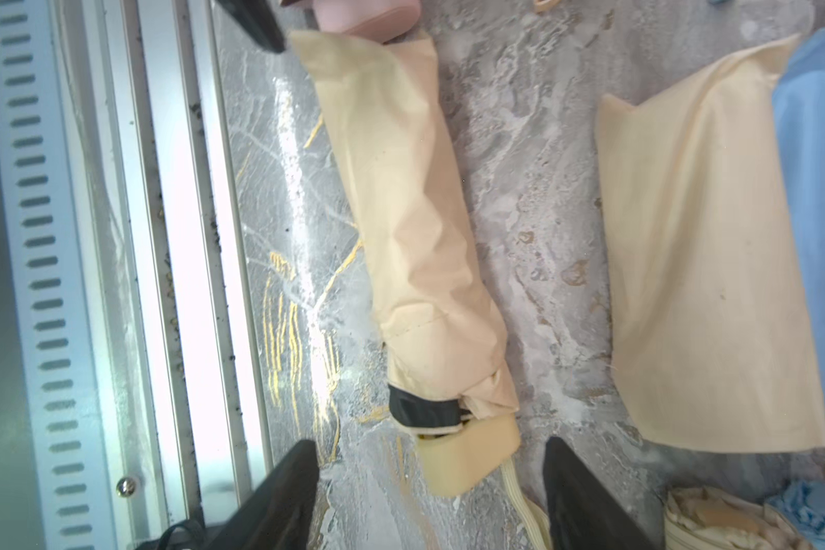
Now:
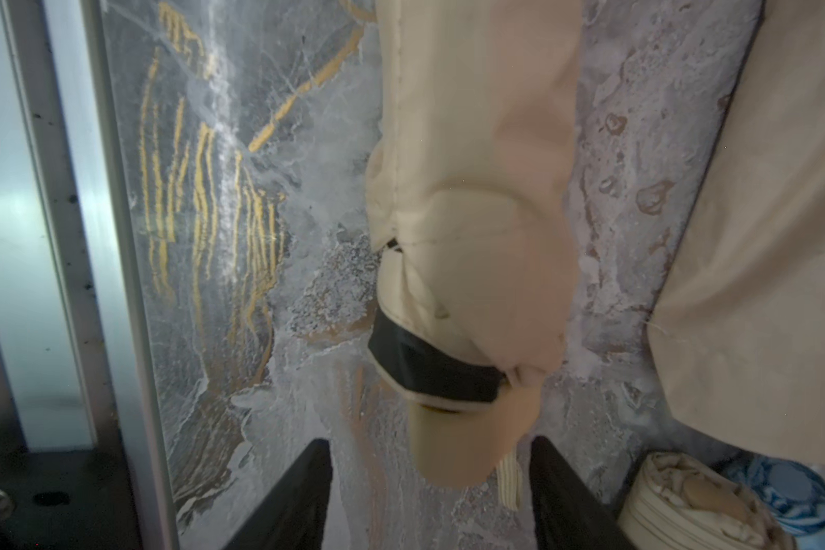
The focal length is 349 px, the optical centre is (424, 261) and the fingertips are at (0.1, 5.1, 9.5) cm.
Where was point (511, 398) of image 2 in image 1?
[480, 427]
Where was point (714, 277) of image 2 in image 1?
[636, 317]
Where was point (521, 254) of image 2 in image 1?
[442, 331]
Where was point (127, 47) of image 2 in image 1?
[256, 275]
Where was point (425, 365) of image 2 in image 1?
[415, 409]
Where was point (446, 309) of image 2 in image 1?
[410, 370]
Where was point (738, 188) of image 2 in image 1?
[620, 254]
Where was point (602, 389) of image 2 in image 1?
[599, 431]
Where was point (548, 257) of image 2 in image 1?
[462, 330]
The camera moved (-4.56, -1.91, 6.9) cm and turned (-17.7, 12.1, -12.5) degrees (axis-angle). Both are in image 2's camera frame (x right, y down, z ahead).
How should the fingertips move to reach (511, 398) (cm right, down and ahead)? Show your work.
Match in image 1: (480, 427)
Lens distortion: small
Without the rotation = (480, 427) rotated by (17.7, -12.1, 12.5) degrees = (381, 308)
Parallax in x = 381 − 511 = -130 px
Pixels from centre = 381 − 424 = -43 px
Depth = (focal length × move right − pixels from centre × move ahead) / parallax = (349 × (-4.56) − (-43) × 6.9) / (-130) = (-1591.44 − (-296.7)) / (-130) = -1294.74 / (-130) = 10.0 cm
Right of the camera ≈ 2.5 cm
Down from the camera ≈ 3.6 cm
From the fingertips = (right, down, depth) − fingertips = (2.5, 3.6, 10.0) − (0.1, 5.1, 9.5) = (2.4, -1.5, 0.5) cm
Would the fingertips close on that exact spot? maybe
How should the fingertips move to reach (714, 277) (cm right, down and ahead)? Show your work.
Match in image 1: (636, 317)
Lens distortion: small
Without the rotation = (636, 317) rotated by (17.7, -12.1, 12.5) degrees = (539, 241)
Parallax in x = 539 − 714 = -175 px
Pixels from centre = 539 − 424 = 115 px
Depth = (focal length × move right − pixels from centre × move ahead) / parallax = (349 × (-4.56) − 115 × 6.9) / (-175) = (-1591.44 − 793.5) / (-175) = -2384.94 / (-175) = 13.6 cm
Right of the camera = (x − centre x) × depth / focal length = (714 − 424) × 13.6 / 349 = 11.3 cm
Down from the camera = (y − centre y) × depth / focal length = (277 − 261) × 13.6 / 349 = 0.6 cm
From the fingertips = (right, down, depth) − fingertips = (11.3, 0.6, 13.6) − (0.1, 5.1, 9.5) = (11.2, -4.5, 4.1) cm
Would the fingertips close on that exact spot? no
